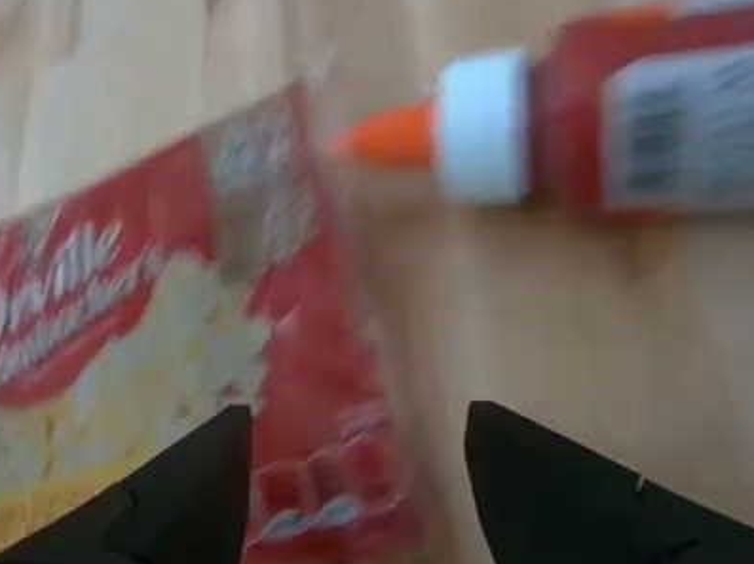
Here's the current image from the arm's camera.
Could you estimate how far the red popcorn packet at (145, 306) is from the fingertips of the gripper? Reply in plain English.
Roughly 6 centimeters.
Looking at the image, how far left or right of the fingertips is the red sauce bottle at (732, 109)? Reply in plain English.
Just about 5 centimeters right.
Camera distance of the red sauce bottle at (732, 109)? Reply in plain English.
9 centimeters, roughly.
